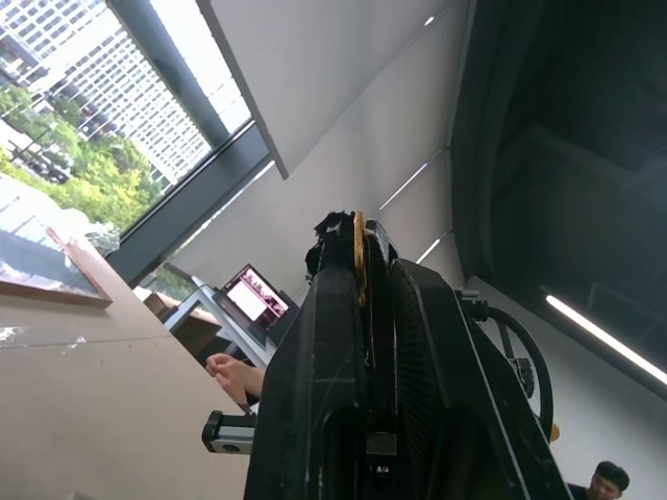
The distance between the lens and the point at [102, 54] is 136.8 cm.
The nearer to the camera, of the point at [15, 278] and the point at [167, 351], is the point at [15, 278].
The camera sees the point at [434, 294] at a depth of 7.5 cm.
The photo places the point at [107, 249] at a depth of 74.1 cm.
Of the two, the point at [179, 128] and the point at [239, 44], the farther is the point at [179, 128].
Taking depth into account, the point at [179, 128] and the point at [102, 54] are 40.9 cm apart.
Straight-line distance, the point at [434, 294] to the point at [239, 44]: 129.7 cm.
